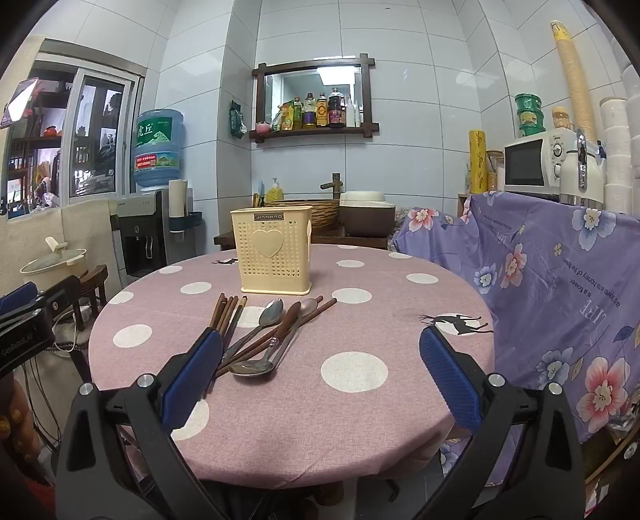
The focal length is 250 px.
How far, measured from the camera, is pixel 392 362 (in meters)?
0.251

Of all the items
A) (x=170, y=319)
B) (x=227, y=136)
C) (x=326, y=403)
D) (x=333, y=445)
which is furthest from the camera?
(x=227, y=136)

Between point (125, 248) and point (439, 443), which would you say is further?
point (125, 248)

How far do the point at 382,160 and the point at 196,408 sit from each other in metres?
1.429

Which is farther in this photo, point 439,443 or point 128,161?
point 128,161

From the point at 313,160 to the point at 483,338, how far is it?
4.391 ft

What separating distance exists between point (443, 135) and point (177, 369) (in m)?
1.592

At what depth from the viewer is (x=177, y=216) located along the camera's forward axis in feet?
3.086

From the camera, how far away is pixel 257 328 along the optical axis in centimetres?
32.4

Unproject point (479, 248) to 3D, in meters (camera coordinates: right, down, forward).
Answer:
(0.697, -0.044, 0.922)

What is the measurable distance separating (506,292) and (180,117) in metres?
1.608

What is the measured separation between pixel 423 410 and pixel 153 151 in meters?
1.272

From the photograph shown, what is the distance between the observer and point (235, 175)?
126.2cm

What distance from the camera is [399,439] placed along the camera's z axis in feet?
0.489

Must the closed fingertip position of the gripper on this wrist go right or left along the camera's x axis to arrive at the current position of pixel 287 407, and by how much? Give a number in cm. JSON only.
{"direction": "left", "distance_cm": 3.1}

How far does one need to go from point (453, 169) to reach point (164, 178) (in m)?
1.587

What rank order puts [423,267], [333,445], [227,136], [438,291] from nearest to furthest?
[333,445], [438,291], [423,267], [227,136]

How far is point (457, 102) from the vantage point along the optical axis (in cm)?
112.8

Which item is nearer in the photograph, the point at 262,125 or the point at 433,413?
the point at 433,413

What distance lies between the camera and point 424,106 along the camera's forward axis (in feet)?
3.879

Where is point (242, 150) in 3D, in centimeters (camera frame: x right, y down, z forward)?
(-46.1, -63.9, 130.2)

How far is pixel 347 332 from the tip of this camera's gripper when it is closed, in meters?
0.204

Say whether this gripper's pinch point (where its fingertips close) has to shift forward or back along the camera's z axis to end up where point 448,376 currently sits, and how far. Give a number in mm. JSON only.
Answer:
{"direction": "back", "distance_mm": 53}

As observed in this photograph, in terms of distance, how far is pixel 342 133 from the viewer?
1.300 meters

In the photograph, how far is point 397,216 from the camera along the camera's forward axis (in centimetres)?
109.2

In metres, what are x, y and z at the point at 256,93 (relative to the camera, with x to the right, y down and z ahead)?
(-0.417, -1.074, 1.297)

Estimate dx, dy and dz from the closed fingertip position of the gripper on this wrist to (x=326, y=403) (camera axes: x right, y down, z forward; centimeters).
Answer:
(0.4, 9.5, 6.7)
